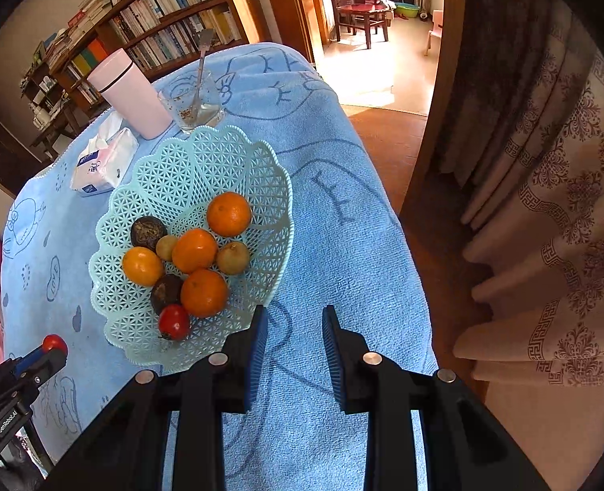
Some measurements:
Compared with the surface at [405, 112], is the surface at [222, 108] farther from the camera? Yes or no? no
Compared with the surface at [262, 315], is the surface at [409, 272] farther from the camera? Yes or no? yes
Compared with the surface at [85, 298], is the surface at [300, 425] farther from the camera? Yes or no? no
